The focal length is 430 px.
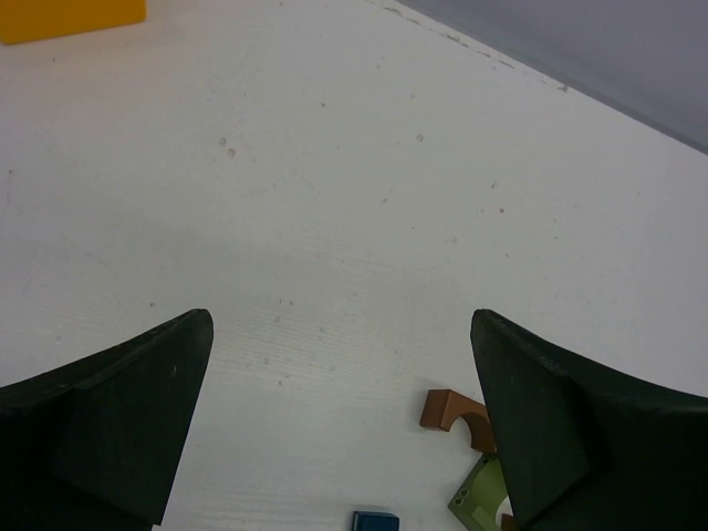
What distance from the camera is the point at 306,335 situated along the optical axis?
0.321 metres

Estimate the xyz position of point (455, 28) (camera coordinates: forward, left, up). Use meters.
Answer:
(0.518, -0.114, 0.292)

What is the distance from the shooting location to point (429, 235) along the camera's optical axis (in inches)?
15.27

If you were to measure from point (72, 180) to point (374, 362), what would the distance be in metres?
0.250

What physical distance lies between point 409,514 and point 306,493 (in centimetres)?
8.1

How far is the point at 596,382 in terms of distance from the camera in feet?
0.272

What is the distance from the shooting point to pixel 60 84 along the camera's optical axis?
305 mm

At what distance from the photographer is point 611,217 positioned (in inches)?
19.39

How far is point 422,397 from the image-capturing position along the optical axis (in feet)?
1.123

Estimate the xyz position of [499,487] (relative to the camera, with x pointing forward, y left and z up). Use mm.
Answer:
(332, -107, -169)

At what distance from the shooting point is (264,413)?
29.5cm

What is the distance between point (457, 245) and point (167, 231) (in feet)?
0.800

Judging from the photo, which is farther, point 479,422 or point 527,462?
point 479,422

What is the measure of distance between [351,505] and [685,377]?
409 mm

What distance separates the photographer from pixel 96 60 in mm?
320

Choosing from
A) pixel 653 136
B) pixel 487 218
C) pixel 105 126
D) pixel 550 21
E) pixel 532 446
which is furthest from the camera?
pixel 653 136

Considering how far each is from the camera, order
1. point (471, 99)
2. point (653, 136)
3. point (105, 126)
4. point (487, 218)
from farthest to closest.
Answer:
point (653, 136)
point (471, 99)
point (487, 218)
point (105, 126)

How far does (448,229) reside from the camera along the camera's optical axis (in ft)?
1.306

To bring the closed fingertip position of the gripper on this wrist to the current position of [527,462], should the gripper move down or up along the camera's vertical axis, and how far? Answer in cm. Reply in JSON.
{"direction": "down", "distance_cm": 2.3}

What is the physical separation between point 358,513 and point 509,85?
0.457 metres

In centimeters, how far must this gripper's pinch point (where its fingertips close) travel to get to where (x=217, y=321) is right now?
17.8

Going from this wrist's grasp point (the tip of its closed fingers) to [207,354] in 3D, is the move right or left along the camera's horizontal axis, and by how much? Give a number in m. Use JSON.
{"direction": "left", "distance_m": 0.044}

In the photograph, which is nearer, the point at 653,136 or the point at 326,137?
the point at 326,137

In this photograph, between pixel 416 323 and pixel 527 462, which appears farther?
pixel 416 323

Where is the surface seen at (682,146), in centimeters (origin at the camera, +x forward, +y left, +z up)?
(59.2, -44.6, 17.0)

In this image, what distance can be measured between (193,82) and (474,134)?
271 mm

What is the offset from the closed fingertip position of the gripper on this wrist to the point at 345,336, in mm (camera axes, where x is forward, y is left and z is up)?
(184, 4, -28)
